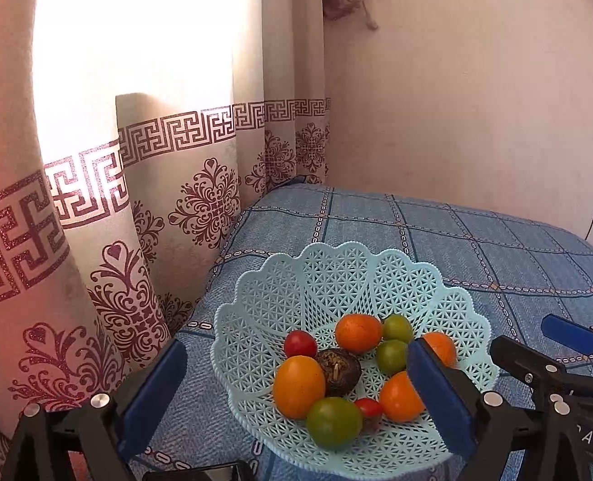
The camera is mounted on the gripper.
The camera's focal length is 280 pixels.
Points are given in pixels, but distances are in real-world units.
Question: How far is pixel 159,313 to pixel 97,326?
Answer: Pixel 97,326 lies at a distance from pixel 159,313 of about 8.8 cm.

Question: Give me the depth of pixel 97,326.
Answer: The camera's distance to pixel 97,326 comes out to 13.5 cm.

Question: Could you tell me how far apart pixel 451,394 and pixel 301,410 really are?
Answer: The segment joining pixel 451,394 and pixel 301,410 has a length of 11.6 cm.

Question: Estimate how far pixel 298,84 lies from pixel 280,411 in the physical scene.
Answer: The vector from pixel 280,411 to pixel 298,84 has a length of 73.8 cm.

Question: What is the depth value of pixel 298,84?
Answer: Pixel 298,84 lies at roughly 66.9 cm from the camera.

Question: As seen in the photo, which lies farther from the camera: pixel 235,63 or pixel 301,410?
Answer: Of the pair pixel 235,63 and pixel 301,410, the one farther out is pixel 235,63.

